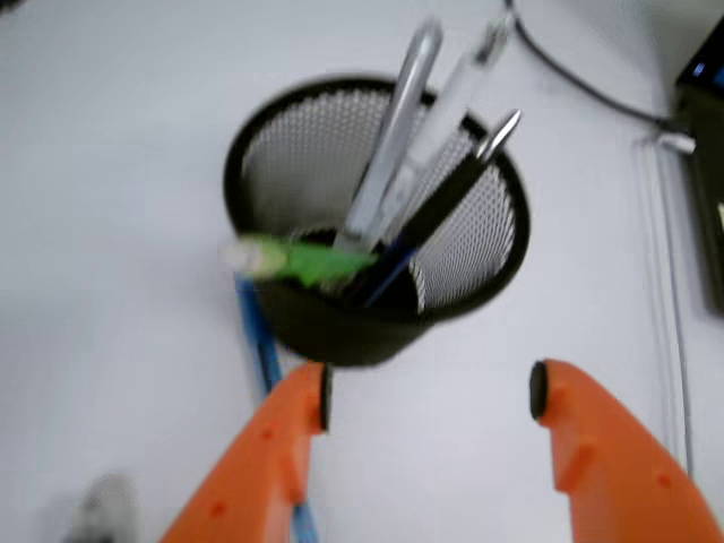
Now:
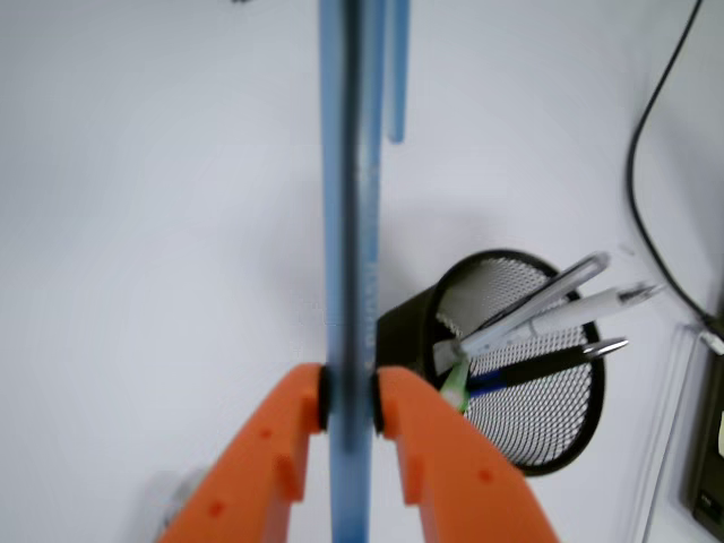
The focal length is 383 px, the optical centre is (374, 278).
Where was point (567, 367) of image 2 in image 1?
[466, 187]
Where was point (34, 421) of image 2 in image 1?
out of view
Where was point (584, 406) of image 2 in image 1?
[505, 224]
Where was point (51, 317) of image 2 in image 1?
out of view
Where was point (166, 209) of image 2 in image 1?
out of view
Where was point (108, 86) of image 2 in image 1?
out of view
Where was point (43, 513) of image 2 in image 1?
out of view
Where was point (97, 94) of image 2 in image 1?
out of view
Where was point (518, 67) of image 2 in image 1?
out of view
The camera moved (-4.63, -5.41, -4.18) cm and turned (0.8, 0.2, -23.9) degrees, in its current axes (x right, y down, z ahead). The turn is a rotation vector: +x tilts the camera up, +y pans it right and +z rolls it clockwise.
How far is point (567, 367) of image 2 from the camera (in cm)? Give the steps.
Same point in image 1: (466, 187)
Lens distortion: small
Corrected for the turn = (466, 187) rotated by (-0.8, -0.2, 23.9) degrees = (492, 237)
Shift in y = 237 - 367 = -130 px
Pixels from centre = 237 - 278 = -41 px
Depth = (focal length · move down - pixels from centre · move ahead) / shift = (383 · (-5.41) - (-41) · (-4.18)) / (-130) = (-2072.03 - 171.38) / (-130) = -2243.41 / (-130) = 17.3 cm
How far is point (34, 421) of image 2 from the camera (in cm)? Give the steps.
Same point in image 1: out of view, so can't triangulate
Depth ≈ 17.8 cm
